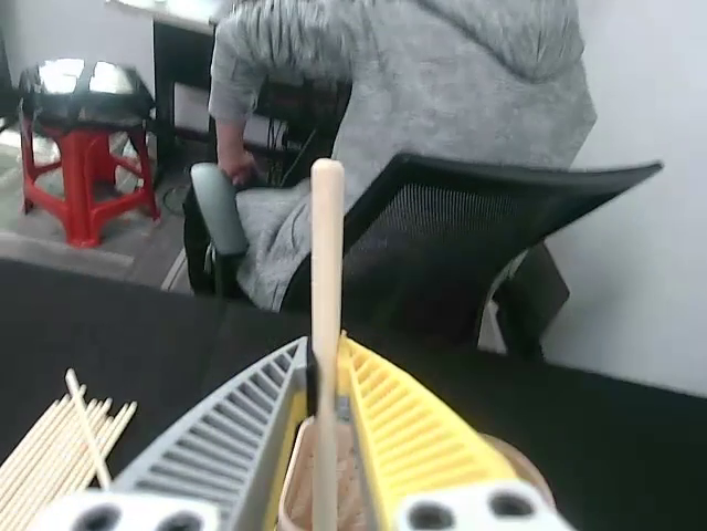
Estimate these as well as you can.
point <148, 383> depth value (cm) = 48.6
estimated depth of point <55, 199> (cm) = 154.6
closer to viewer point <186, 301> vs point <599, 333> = point <186, 301>
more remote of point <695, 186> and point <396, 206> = point <695, 186>
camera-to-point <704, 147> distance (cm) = 93.3
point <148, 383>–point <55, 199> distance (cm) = 130.1
